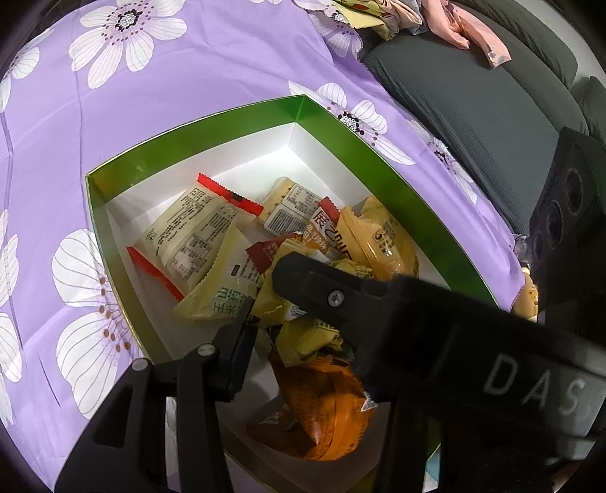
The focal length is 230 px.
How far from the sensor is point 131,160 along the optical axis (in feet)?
0.39

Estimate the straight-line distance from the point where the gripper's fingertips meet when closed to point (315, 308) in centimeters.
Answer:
5.9

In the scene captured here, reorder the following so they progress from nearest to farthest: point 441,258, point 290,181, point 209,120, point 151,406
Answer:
point 151,406, point 209,120, point 441,258, point 290,181

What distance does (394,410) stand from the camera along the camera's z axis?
5.1 cm

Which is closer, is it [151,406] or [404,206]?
[151,406]

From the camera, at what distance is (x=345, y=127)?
179 millimetres

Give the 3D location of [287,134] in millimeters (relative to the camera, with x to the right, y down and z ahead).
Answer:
(-17, -120, 223)

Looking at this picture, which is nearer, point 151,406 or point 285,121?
point 151,406

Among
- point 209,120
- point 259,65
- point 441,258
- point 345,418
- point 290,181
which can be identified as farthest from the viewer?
point 259,65

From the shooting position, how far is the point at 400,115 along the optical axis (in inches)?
13.67

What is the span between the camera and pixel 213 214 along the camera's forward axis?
0.537 ft

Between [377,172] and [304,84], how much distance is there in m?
0.28

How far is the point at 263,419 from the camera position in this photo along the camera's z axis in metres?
0.12

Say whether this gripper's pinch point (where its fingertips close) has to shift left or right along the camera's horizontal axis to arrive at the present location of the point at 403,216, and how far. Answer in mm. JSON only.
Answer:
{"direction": "right", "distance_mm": 85}

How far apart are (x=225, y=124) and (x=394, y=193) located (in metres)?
0.15

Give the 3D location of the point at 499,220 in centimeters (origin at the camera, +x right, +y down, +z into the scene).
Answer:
(45.8, -6.6, 39.8)

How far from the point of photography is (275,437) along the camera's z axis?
4.09 inches

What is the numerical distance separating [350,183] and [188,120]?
21.1cm

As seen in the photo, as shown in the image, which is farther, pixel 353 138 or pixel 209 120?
pixel 353 138

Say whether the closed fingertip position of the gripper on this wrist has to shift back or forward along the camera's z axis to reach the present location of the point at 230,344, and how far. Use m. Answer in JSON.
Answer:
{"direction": "back", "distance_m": 0.050}

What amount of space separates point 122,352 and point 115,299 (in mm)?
41

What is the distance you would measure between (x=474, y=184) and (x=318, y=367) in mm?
561

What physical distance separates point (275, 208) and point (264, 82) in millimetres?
260

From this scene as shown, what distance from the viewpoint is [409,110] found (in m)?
0.48

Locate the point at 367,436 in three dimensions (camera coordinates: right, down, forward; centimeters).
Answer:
(5.2, 15.0, 13.6)

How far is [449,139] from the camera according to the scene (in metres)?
0.44

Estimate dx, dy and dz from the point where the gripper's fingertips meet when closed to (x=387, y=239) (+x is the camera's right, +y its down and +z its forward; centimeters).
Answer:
(5.0, -4.1, 0.2)
